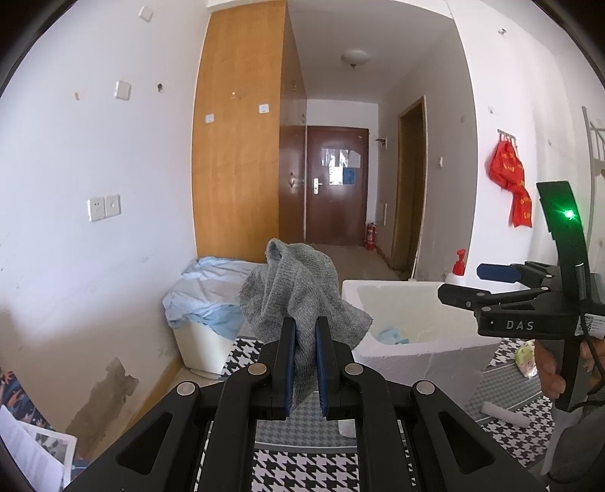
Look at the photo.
Q1. Need the camera-distance difference: the spot at (x=168, y=142) minus the floppy grey knit sock at pixel (x=298, y=295).
A1. The spot at (x=168, y=142) is 34.9 inches farther back.

Q2. Need the camera-distance difference: the spot at (x=193, y=359) minus the spot at (x=275, y=324).
A2. The spot at (x=193, y=359) is 42.1 inches farther back.

Q3. Need the camera-distance difference: the spot at (x=346, y=140) minus the spot at (x=376, y=316).
A3. The spot at (x=346, y=140) is 121.3 inches farther back.

Q4. What's the range from the camera to the spot at (x=385, y=360)?
A4. 7.4 inches or so.

